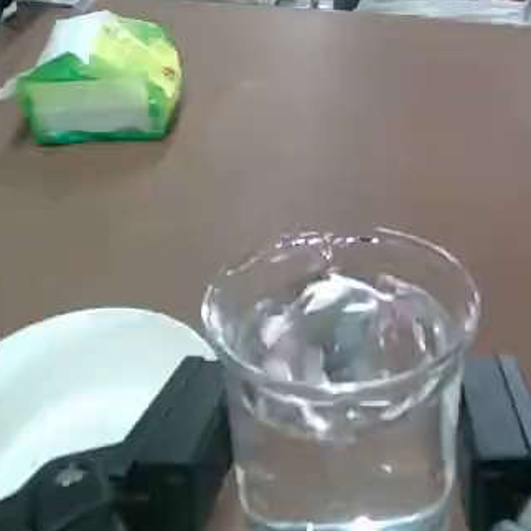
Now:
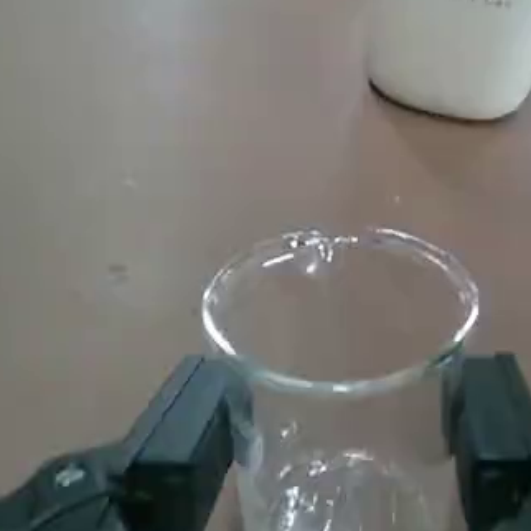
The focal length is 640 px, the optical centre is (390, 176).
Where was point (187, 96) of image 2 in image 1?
[429, 153]
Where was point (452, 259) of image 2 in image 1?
out of view
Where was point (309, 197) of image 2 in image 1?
out of view
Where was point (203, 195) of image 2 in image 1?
[462, 234]
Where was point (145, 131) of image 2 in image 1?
[408, 182]
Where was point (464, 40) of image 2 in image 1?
out of view
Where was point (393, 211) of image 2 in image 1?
out of view
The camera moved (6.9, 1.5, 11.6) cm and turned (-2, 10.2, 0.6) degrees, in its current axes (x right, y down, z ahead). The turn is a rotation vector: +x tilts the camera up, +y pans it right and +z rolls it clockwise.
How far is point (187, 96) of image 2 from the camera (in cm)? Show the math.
In image 1: (429, 153)
Lens distortion: small
Without the rotation = (429, 153) rotated by (2, -10.2, -0.6) degrees = (314, 131)
Disparity in x = 314 - 187 = 127 px
Pixels from centre = 314 - 390 = -76 px
Depth = (focal length * move right - pixels from centre * move ahead) / disparity = (640 * 6.9 - (-76) * 11.6) / 127 = (4416 - (-881.6)) / 127 = 5297.6 / 127 = 41.7 cm
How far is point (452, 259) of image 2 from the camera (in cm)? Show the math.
In image 1: out of view, so can't triangulate
Depth: about 32.8 cm
